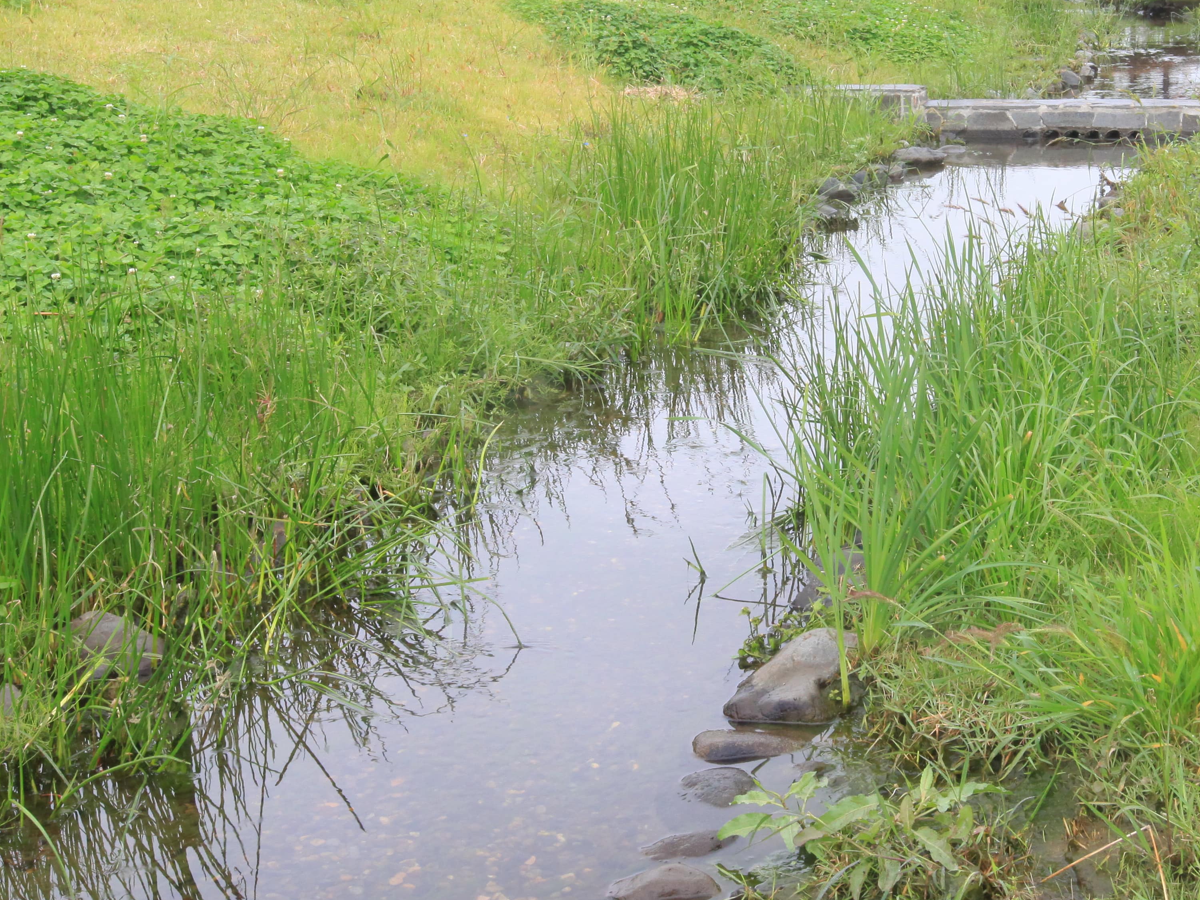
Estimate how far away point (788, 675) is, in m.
3.979
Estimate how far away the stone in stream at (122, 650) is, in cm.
394.5
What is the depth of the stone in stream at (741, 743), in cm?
382.8
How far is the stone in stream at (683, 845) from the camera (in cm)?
344.1
